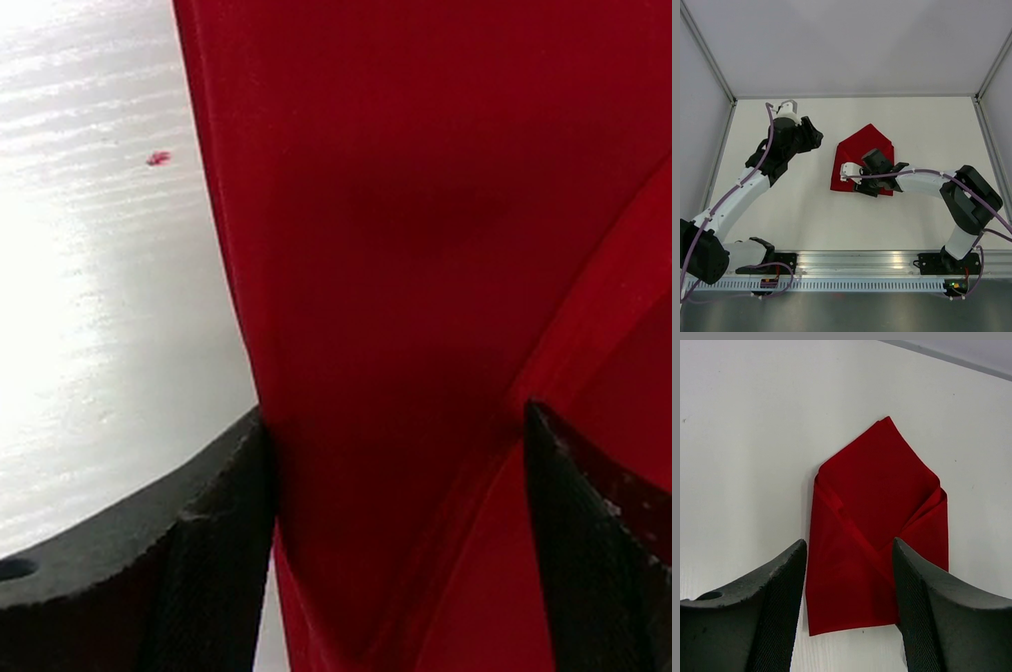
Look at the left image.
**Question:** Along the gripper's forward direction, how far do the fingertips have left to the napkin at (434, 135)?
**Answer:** approx. 2.9cm

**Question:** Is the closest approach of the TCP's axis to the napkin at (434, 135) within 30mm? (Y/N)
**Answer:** N

